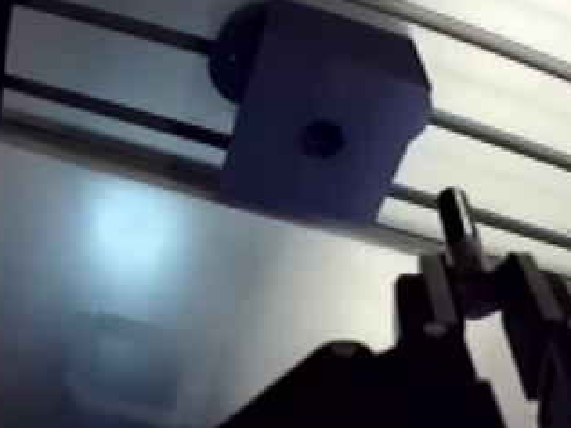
[request] Which lies at the greater depth: pixel column 517, row 239 or pixel column 450, row 0?
[reply] pixel column 517, row 239
[request] Which lies at the greater depth: pixel column 190, row 416 or pixel column 340, row 241?
[reply] pixel column 190, row 416
[request] Which lies at the greater depth: pixel column 324, row 152 or pixel column 490, row 206?
[reply] pixel column 490, row 206
[request] Along the viewing direction, how far away is pixel column 474, row 158? Use centimetres.
[reply] 37.7 cm
